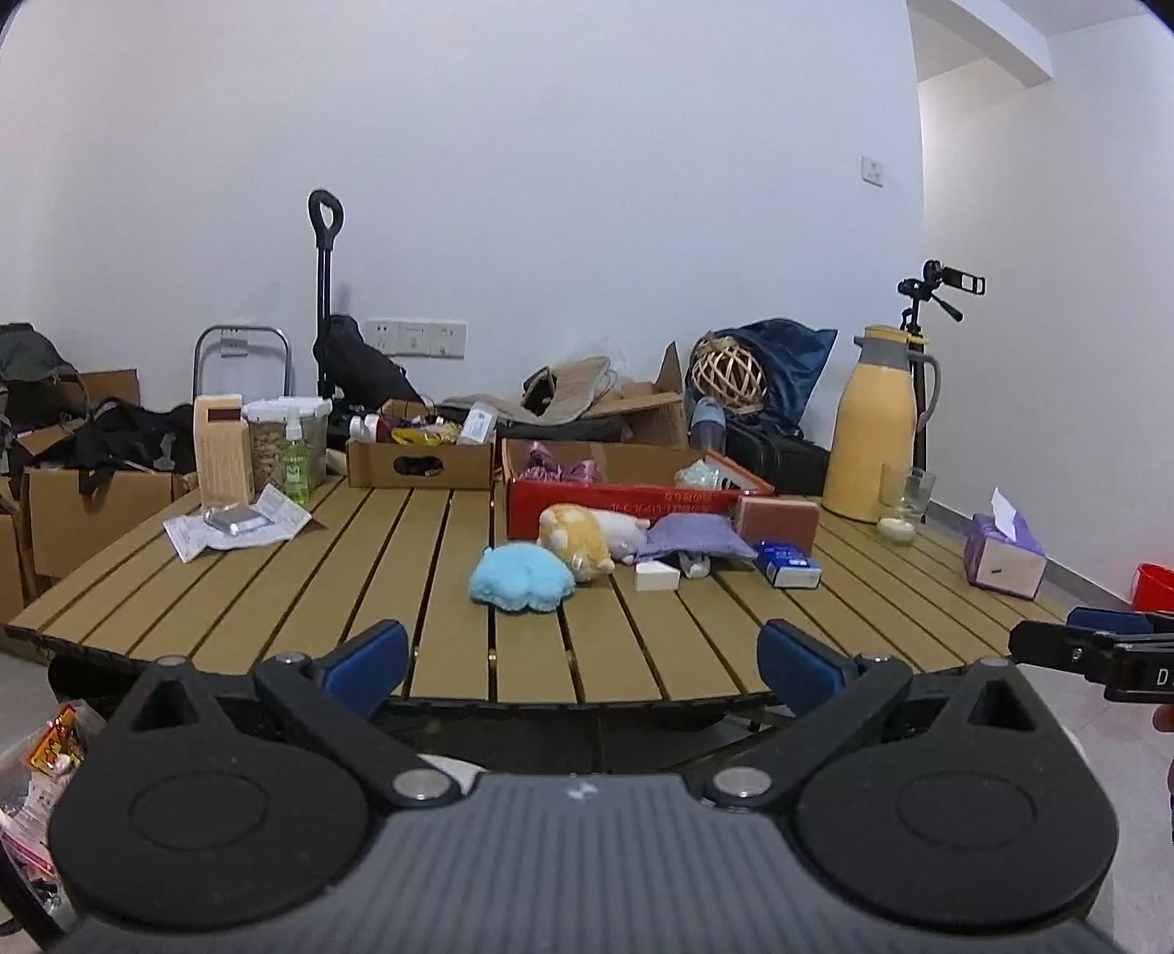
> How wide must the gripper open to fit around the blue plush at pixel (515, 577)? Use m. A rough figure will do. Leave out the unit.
0.09
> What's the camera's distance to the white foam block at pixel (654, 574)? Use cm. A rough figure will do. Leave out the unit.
52
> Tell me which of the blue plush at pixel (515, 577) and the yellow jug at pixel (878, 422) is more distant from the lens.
yellow jug
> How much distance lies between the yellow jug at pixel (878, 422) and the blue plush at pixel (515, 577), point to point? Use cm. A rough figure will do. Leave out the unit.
61
